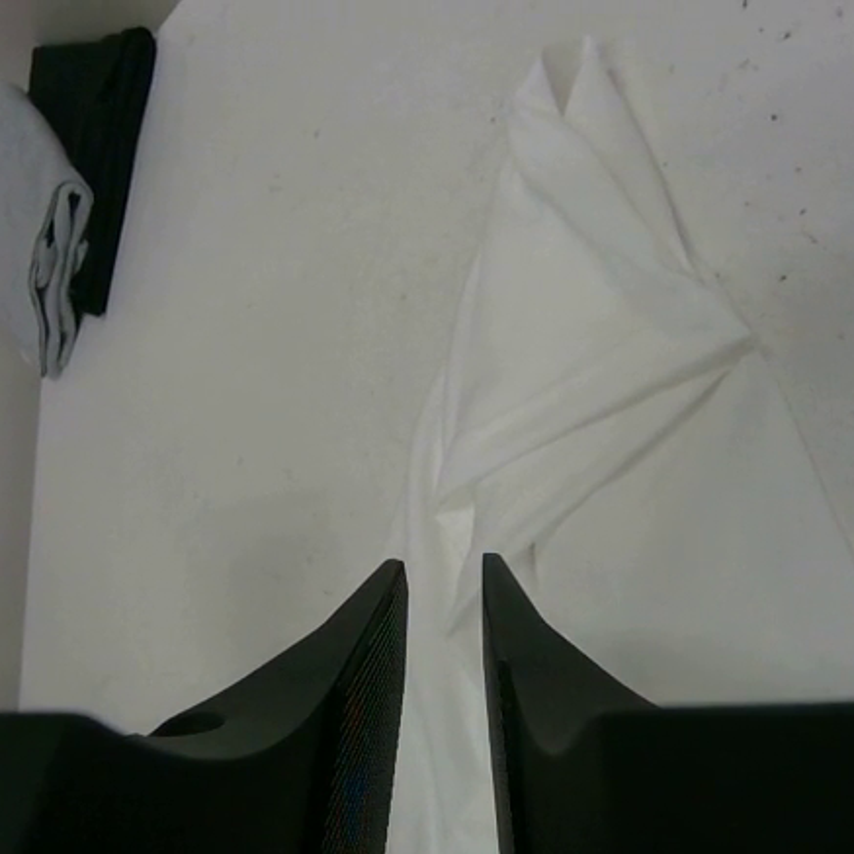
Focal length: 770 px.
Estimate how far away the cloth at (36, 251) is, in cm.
61.1
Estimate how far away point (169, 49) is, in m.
0.555
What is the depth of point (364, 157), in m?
0.357
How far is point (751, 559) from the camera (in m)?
0.204
